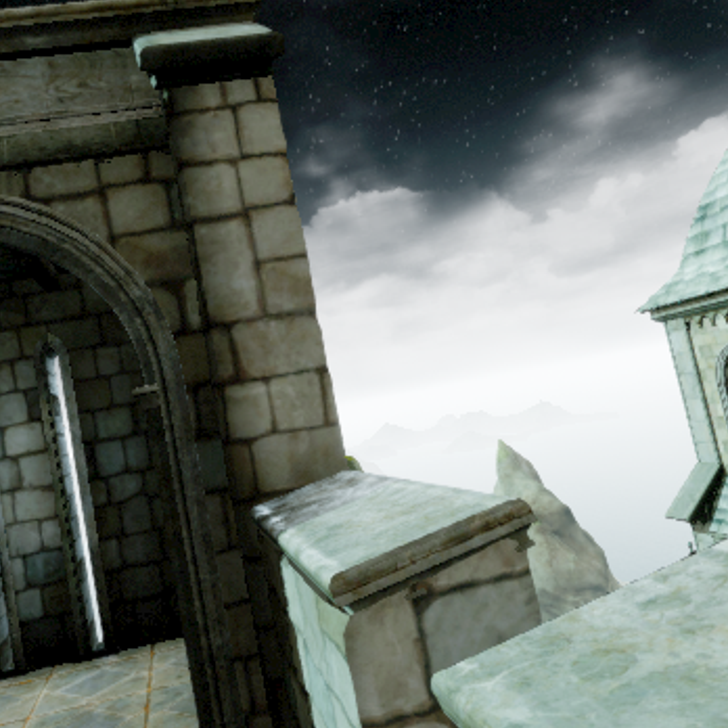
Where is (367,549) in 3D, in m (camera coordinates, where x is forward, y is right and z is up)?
(2.21, -0.01, -0.60)

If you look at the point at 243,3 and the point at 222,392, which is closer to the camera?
the point at 222,392

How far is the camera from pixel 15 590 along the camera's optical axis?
670 centimetres

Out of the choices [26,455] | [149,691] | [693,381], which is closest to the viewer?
[149,691]

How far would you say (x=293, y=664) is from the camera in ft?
10.9

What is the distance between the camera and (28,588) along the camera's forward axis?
674cm

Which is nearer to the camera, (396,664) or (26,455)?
(396,664)

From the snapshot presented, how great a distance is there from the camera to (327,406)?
13.7ft

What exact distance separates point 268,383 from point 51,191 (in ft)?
6.47

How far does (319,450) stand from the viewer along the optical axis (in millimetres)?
4141

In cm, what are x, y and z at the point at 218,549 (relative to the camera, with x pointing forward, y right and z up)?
(425, -97, -120)

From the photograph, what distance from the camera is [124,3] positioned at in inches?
176

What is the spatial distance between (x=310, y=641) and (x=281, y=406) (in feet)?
5.56

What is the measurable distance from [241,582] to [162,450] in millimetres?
998

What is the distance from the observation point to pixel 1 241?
412 centimetres

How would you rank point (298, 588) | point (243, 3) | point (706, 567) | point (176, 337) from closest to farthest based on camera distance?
1. point (706, 567)
2. point (298, 588)
3. point (176, 337)
4. point (243, 3)

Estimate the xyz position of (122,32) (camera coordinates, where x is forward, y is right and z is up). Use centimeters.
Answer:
(451, -173, 236)

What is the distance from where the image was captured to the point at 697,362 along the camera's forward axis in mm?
21764

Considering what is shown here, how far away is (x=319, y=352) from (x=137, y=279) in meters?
1.28

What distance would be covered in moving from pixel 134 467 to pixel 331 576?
5762 millimetres

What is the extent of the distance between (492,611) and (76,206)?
141 inches

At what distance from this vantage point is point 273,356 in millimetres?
4122

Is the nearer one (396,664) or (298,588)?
(396,664)
